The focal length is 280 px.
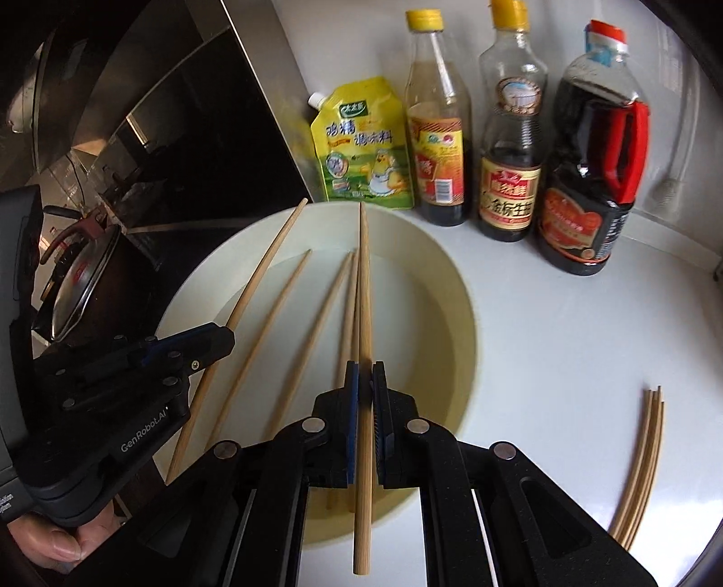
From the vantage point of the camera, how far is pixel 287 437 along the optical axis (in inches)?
2.79

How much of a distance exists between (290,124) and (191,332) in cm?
26.9

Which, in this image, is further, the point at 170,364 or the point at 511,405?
the point at 511,405

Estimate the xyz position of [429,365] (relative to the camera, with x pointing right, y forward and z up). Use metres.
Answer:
(0.051, 0.207, -0.045)

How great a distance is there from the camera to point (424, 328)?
22.4cm

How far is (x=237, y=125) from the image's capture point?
0.853ft

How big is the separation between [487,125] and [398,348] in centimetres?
22.1

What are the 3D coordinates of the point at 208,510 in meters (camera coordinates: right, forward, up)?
(-0.036, 0.044, -0.048)

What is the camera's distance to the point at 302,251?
0.30 m

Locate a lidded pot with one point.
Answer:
[76, 289]

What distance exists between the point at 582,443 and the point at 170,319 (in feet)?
1.32

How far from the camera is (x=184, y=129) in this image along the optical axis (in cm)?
28.0

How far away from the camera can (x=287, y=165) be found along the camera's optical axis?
0.996 feet

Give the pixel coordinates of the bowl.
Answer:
(452, 316)

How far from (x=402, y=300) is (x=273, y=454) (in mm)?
194

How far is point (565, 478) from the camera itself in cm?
14.5

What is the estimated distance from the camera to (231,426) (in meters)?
0.21

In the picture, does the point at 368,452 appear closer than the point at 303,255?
Yes

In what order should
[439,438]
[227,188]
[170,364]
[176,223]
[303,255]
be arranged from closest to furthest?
[439,438]
[170,364]
[303,255]
[227,188]
[176,223]
